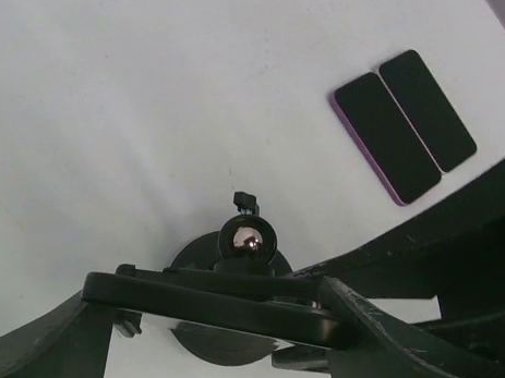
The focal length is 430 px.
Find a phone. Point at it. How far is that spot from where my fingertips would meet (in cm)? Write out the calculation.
Where the fingertips would meet: pixel (217, 278), depth ≈ 14.9 cm
Phone: pixel (407, 76), depth ≈ 49.2 cm
Forward = object depth − fingertip depth = 49.2 − 14.9 = 34.3 cm
Right of the fingertips ≈ 21.6 cm
Down from the fingertips ≈ -19.4 cm
Distance = √(forward² + right² + down²) = √(34.3² + 21.6² + (-19.4)²) = 44.9 cm
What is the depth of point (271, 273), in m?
0.19
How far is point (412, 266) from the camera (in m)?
0.17
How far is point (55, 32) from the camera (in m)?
0.39
